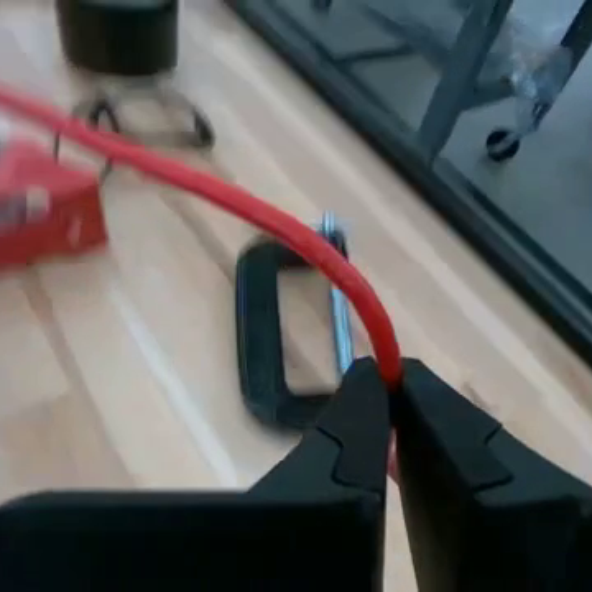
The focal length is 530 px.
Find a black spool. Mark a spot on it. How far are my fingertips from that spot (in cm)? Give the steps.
Where the fingertips would meet: pixel (391, 381), depth: about 10.9 cm
Black spool: pixel (117, 32), depth: about 44.9 cm
Ahead = object depth - fingertip depth = 44.9 - 10.9 = 34.0 cm
Right of the fingertips: about -20.0 cm
Down from the fingertips: about -23.9 cm
Distance = sqrt(ahead^2 + right^2 + down^2) = sqrt(34.0^2 + (-20.0)^2 + (-23.9)^2) = 46.1 cm
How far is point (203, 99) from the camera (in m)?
0.496
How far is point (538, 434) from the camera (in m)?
0.356
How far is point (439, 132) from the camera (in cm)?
144.4
